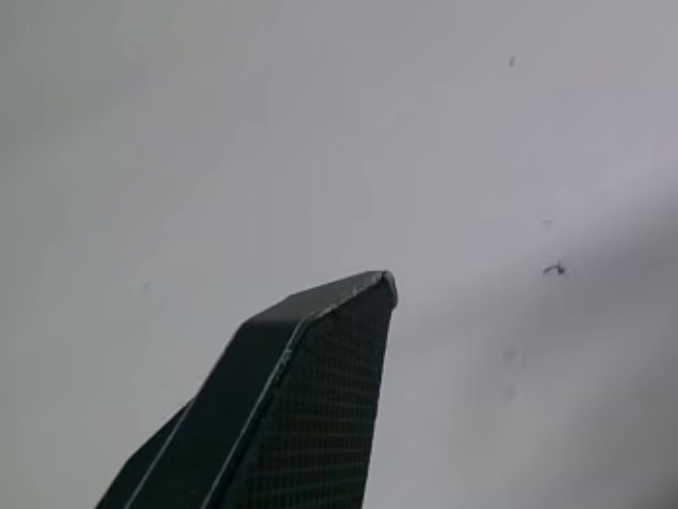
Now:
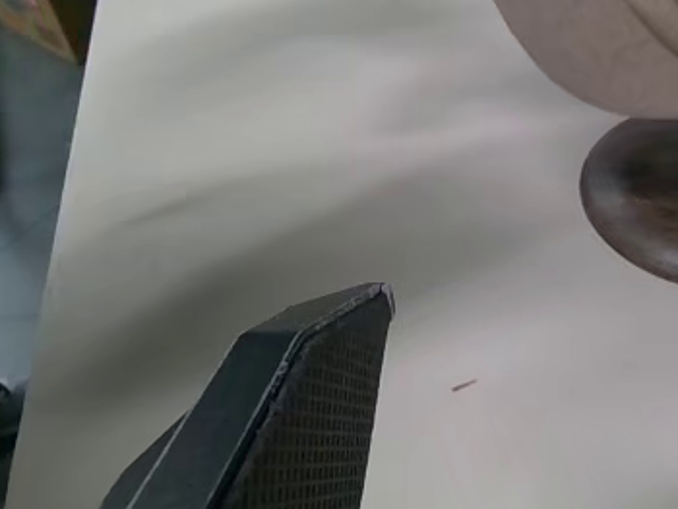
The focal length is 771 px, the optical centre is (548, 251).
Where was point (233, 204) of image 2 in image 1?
out of view
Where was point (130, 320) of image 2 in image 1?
out of view
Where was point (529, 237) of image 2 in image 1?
out of view
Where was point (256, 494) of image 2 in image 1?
on the gripper
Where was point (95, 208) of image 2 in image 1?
out of view
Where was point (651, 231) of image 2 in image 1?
out of view
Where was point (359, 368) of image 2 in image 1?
on the gripper
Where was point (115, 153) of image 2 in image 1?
out of view
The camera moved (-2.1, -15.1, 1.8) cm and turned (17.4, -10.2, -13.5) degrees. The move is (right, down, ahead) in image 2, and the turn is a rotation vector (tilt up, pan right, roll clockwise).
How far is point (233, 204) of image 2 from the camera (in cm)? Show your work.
In image 1: out of view, so can't triangulate
Estimated depth: about 42.8 cm
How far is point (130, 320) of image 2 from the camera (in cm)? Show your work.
In image 1: out of view, so can't triangulate
Estimated depth: about 37.3 cm
